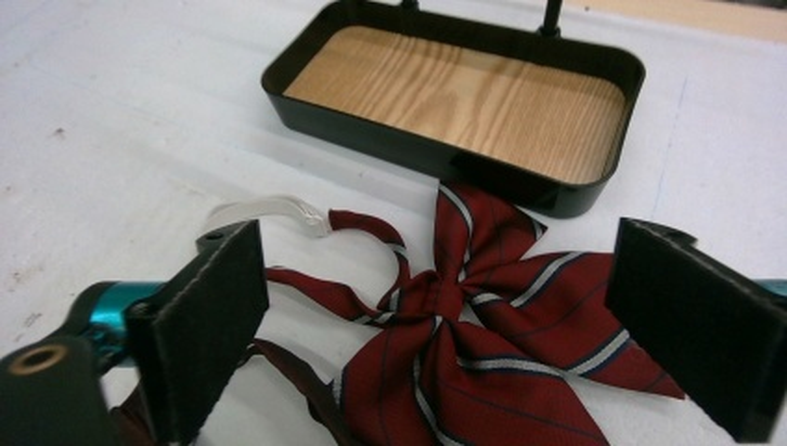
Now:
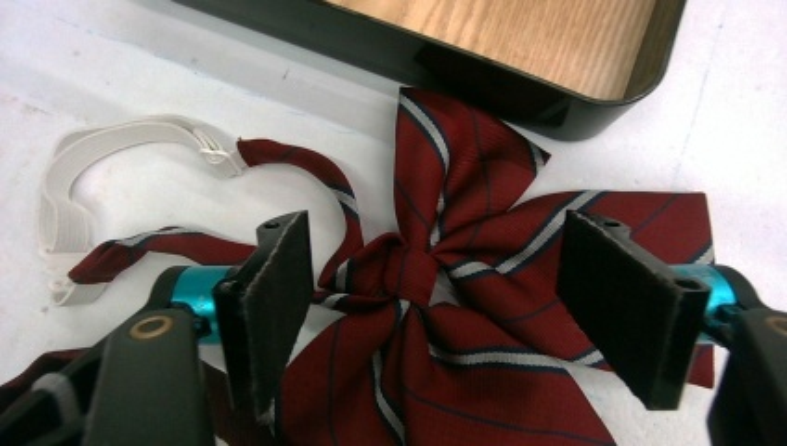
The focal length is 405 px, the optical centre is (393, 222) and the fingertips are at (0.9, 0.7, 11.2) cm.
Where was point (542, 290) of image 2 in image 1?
[542, 317]
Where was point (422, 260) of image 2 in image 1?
[452, 290]
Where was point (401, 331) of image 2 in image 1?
[436, 339]
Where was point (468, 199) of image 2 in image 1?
[486, 253]
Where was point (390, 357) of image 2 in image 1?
[428, 358]
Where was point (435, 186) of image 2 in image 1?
[462, 243]
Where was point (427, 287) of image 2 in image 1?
[456, 309]
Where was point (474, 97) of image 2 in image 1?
[491, 188]
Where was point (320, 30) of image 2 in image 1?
[387, 146]
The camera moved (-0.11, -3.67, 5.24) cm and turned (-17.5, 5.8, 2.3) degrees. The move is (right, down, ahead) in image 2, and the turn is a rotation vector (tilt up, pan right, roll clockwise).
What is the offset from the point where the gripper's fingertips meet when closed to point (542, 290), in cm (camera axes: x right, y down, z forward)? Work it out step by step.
Match in image 1: (542, 317)
Lens distortion: small
With the camera's turn undone = (542, 317) rotated by (17.5, -5.8, -2.3) degrees = (495, 186)
Parallax in y = 186 - 290 = -104 px
Pixels from centre = 186 - 222 = -36 px
Depth = (focal length · move down - pixels from centre · move ahead) / parallax = (405 · (-3.67) - (-36) · 5.24) / (-104) = (-1486.35 - (-188.64)) / (-104) = -1297.71 / (-104) = 12.5 cm
Right of the camera = (x - centre x) · depth / focal length = (542 - 393) · 12.5 / 405 = 4.6 cm
Down from the camera = (y - centre y) · depth / focal length = (290 - 222) · 12.5 / 405 = 2.1 cm
Offset = (right, down, depth) - fingertips = (4.6, 2.1, 12.5) - (0.9, 0.7, 11.2) = (3.7, 1.4, 1.3) cm
Between the fingers? maybe
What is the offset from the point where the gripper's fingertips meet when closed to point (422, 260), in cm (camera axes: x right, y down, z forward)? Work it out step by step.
Match in image 1: (452, 290)
Lens distortion: small
With the camera's turn undone = (452, 290) rotated by (17.5, -5.8, -2.3) degrees = (410, 164)
Parallax in y = 164 - 260 = -96 px
Pixels from centre = 164 - 222 = -58 px
Depth = (focal length · move down - pixels from centre · move ahead) / parallax = (405 · (-3.67) - (-58) · 5.24) / (-96) = (-1486.35 - (-303.92)) / (-96) = -1182.43 / (-96) = 12.3 cm
Right of the camera = (x - centre x) · depth / focal length = (422 - 393) · 12.3 / 405 = 0.9 cm
Down from the camera = (y - centre y) · depth / focal length = (260 - 222) · 12.3 / 405 = 1.2 cm
Offset = (right, down, depth) - fingertips = (0.9, 1.2, 12.3) - (0.9, 0.7, 11.2) = (0.0, 0.5, 1.1) cm
Between the fingers? maybe
